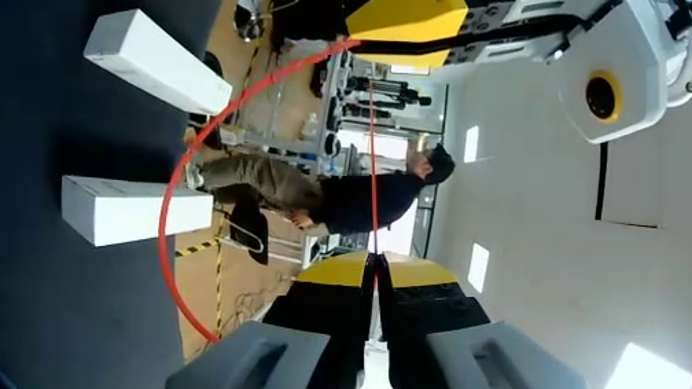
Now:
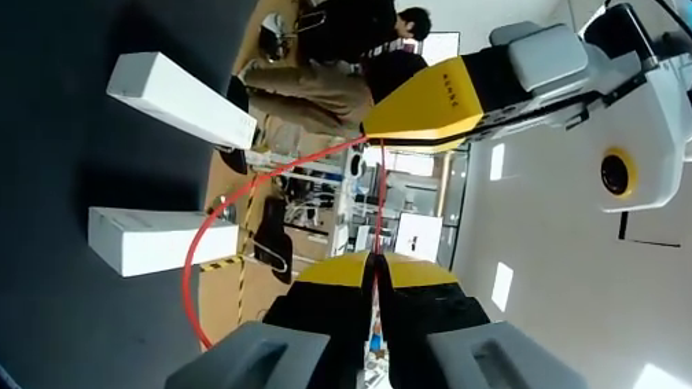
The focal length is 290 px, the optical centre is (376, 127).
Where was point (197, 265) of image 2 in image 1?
[172, 240]
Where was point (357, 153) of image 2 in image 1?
[332, 131]
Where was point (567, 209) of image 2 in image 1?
[542, 190]
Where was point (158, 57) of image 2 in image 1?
[137, 13]
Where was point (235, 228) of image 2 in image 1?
[208, 200]
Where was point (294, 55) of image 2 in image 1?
[269, 36]
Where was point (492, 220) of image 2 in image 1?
[466, 202]
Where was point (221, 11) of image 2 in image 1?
out of view
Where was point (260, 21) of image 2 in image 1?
out of view
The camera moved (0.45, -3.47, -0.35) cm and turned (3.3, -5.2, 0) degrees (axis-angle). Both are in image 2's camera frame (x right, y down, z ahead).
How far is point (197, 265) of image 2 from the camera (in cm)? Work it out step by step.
Same point in image 1: (172, 240)
Lens distortion: too large to triangulate
Estimated depth: about 49.2 cm
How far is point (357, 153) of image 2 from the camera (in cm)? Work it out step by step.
Same point in image 1: (332, 131)
Lens distortion: small
Corrected for the turn = (332, 131) rotated by (-3.3, 5.2, 0) degrees = (359, 148)
Parallax in y = 148 - 153 = -5 px, too small to triangulate
Estimated depth: about 203.5 cm
